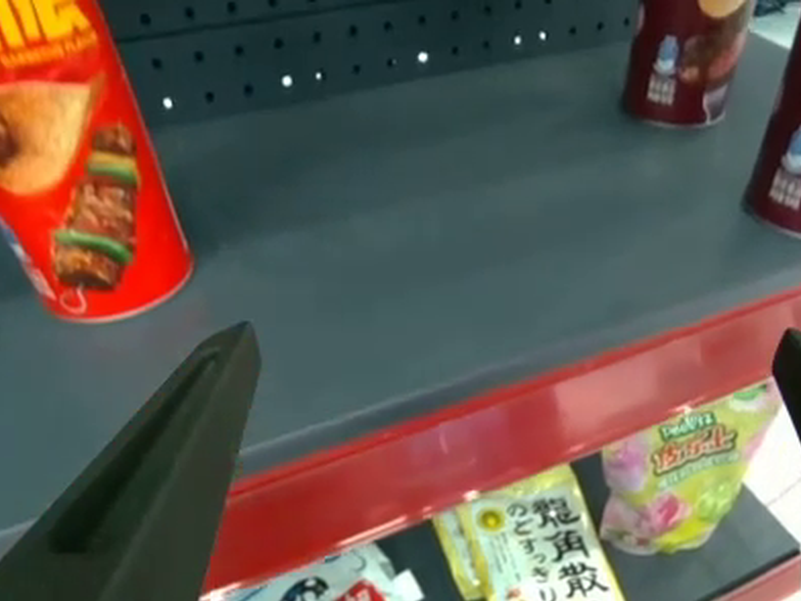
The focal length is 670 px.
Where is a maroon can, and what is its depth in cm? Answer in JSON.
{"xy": [691, 31], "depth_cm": 37.3}
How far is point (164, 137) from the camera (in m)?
0.421
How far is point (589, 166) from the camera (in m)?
0.385
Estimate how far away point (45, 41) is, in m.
0.221
